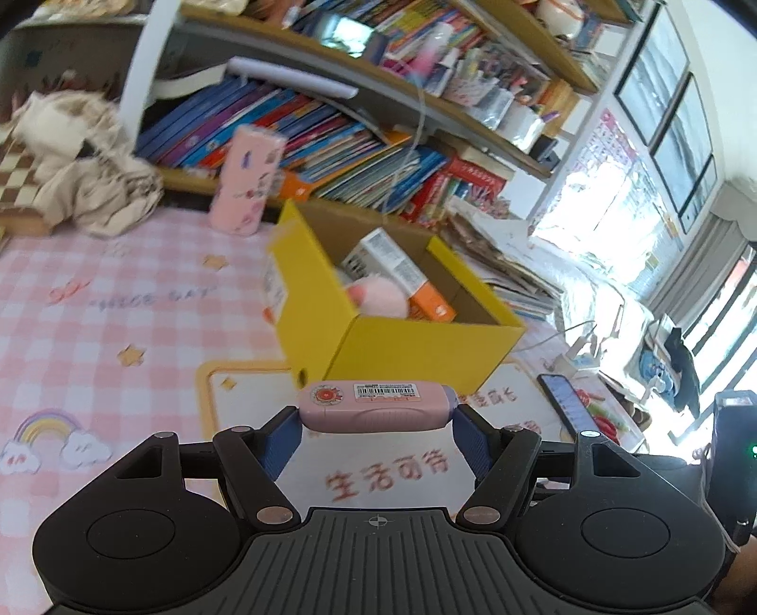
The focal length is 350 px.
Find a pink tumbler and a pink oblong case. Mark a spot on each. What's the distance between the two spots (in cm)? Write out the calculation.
Pink tumbler: at (246, 182), depth ≈ 45.1 cm
Pink oblong case: at (376, 408), depth ≈ 14.2 cm
Offset across the image ≈ 30.5 cm
Depth offset = 45.1 - 14.2 = 30.9 cm
Total distance = sqrt(offset across the image^2 + depth offset^2) = sqrt(30.5^2 + 30.9^2) = 43.4 cm
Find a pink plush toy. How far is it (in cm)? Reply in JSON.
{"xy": [381, 296], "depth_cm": 32.8}
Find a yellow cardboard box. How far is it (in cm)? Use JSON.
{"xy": [417, 348], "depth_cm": 30.7}
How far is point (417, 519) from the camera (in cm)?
6.0
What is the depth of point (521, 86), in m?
0.563
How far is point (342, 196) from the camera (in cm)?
70.1
